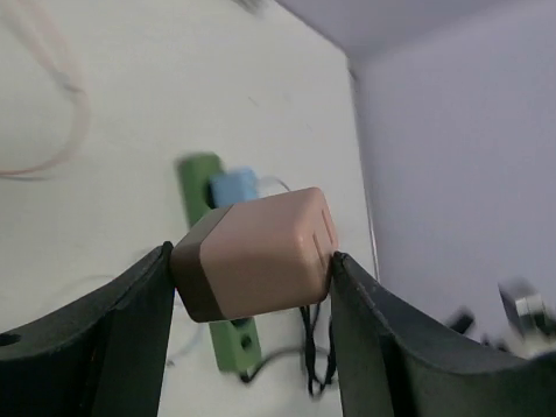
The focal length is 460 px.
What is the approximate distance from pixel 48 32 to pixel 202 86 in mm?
197

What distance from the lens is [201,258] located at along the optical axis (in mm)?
131

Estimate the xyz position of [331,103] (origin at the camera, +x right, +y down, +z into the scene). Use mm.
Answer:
(101, -199, 861)

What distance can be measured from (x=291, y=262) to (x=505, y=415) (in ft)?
0.278

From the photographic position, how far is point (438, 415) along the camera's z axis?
54 mm

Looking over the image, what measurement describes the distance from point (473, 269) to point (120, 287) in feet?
2.790

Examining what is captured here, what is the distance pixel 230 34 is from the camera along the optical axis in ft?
2.092

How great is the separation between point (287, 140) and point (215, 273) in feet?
1.954

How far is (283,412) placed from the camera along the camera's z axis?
1.946ft

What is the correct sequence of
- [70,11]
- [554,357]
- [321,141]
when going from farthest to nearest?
[321,141]
[70,11]
[554,357]

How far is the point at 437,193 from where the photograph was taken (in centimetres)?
90.1

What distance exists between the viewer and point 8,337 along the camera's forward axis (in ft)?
0.253

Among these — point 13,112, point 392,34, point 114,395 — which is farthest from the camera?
point 392,34

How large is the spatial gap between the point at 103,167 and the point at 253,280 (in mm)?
352

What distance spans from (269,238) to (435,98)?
2.890 feet

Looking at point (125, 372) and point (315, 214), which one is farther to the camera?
point (315, 214)

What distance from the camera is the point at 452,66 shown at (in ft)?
2.953

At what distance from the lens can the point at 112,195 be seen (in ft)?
1.446

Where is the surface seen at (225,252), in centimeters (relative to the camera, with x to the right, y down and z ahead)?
(-1.5, 1.2, 13.0)

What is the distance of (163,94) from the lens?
51.7 centimetres

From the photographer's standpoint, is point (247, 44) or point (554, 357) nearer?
point (554, 357)

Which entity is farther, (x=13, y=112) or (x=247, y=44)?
(x=247, y=44)

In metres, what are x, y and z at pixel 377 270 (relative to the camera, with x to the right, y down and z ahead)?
(0.199, 0.125, 0.922)
